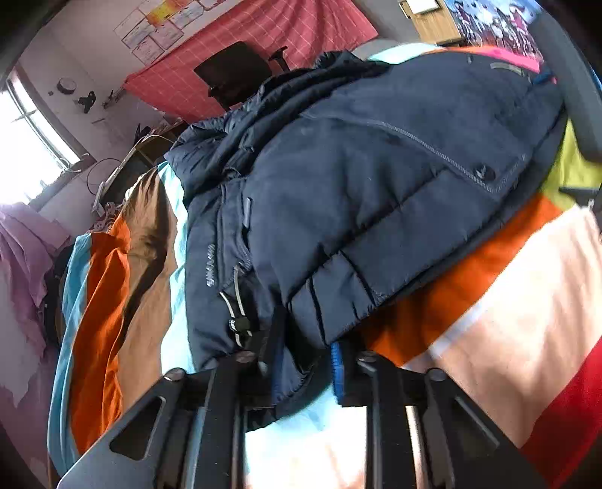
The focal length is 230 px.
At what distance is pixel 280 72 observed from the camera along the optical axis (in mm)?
1331

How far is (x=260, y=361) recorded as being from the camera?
7.5cm

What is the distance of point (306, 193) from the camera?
0.449ft

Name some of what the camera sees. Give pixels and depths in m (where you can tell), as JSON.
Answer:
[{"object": "jacket", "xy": [357, 188], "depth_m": 0.121}, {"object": "striped blanket", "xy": [508, 301]}]

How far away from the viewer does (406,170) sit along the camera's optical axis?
0.374ft

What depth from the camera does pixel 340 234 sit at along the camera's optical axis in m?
0.11

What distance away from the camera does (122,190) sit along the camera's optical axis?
72.8 centimetres

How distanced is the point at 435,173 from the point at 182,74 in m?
1.97

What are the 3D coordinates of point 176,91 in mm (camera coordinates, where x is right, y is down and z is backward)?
(-983, -1242, -1233)

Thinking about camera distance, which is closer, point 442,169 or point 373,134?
point 442,169

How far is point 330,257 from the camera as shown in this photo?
4.36 inches

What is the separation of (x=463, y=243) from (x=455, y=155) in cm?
5.8

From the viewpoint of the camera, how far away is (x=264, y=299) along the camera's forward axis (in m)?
0.13

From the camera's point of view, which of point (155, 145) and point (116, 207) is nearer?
point (116, 207)

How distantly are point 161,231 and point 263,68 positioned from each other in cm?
155.4

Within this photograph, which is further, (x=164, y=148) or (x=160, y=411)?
(x=164, y=148)

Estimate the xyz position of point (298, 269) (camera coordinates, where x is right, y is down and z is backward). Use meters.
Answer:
(-0.003, 0.009, -0.114)

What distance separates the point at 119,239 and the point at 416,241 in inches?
24.86
